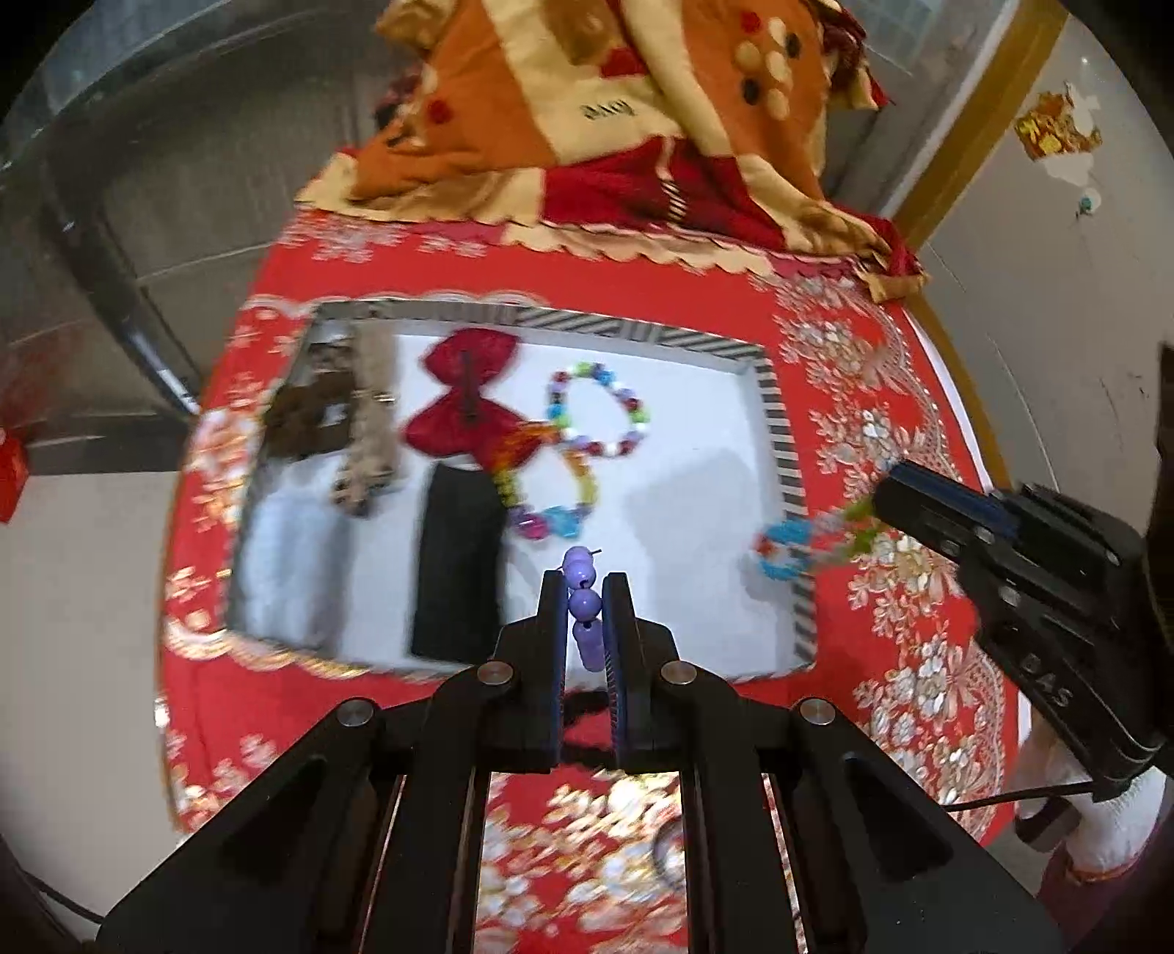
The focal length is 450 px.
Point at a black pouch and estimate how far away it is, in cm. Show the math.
Pixel: (458, 564)
Endpoints: (417, 560), (502, 567)
Apparent span = sqrt((502 - 417)**2 + (567 - 560)**2) = 85 px
Real span ~ 4.4 cm
Depth = focal length * real span / apparent span = 450 * 4.4 / 85 = 23.3 cm
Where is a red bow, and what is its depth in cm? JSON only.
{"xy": [462, 422], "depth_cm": 26.3}
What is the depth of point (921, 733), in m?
0.242
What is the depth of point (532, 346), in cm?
31.3
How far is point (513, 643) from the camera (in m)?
0.091
